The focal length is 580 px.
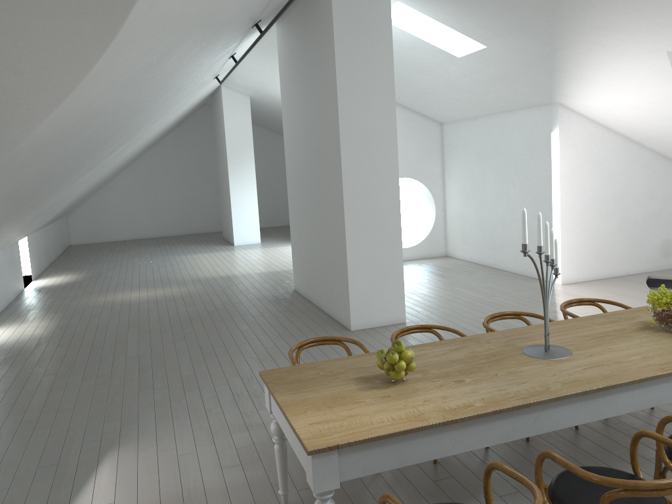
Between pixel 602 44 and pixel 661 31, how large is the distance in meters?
0.68

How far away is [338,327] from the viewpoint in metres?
6.95

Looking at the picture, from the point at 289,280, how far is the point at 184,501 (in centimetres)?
665

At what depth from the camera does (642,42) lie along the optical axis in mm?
5821

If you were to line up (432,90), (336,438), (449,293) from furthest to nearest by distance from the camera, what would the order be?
1. (432,90)
2. (449,293)
3. (336,438)

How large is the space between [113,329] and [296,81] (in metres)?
4.11

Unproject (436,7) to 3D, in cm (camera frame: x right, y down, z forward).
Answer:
(114, -256, 657)

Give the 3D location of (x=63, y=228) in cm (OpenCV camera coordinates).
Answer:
(-788, -17, 1686)

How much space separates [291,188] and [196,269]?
13.0 feet

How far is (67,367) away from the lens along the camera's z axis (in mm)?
6097

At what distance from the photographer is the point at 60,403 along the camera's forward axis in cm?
510

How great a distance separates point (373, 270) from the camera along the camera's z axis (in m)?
6.81

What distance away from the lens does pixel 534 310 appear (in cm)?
721

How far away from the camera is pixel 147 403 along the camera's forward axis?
4991 mm

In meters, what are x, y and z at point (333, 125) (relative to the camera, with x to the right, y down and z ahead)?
(-0.03, -1.26, 6.72)

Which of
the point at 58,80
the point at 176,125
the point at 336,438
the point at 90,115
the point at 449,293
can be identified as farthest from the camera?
the point at 176,125

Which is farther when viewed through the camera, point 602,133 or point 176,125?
point 176,125

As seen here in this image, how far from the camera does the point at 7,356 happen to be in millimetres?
6626

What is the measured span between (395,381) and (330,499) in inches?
29.0

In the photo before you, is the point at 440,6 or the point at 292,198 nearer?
the point at 440,6

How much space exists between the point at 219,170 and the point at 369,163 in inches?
421

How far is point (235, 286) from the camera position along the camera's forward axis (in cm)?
985
